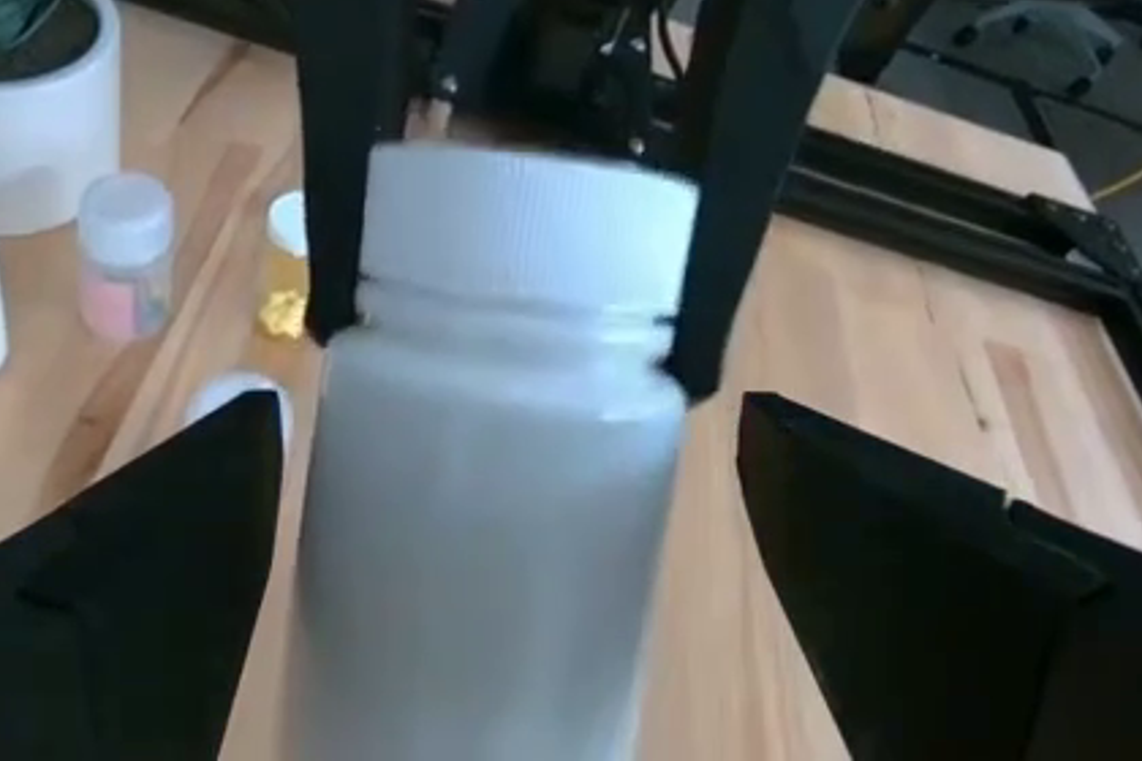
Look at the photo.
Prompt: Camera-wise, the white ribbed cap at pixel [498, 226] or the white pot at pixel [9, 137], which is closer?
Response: The white ribbed cap.

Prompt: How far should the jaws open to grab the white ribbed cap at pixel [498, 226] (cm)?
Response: Approx. 1.4 centimeters.

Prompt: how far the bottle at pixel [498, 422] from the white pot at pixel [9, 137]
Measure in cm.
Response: Approx. 29.6 centimeters.

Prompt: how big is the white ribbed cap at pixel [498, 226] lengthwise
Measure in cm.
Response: Approx. 3.3 centimeters.

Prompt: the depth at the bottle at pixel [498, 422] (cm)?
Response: Approx. 8.3 centimeters.

